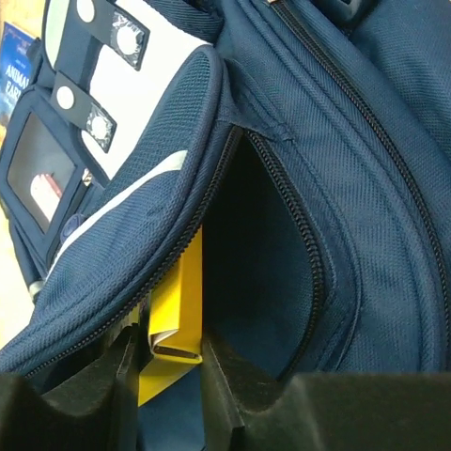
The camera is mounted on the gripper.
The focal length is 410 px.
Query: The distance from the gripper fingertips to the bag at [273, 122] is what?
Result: 8.4 centimetres
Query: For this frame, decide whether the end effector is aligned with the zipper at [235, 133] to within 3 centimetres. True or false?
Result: false
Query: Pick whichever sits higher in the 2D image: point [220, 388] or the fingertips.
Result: the fingertips
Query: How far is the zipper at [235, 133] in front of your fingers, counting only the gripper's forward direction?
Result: 2.9 centimetres
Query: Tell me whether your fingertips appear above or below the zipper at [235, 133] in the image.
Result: below
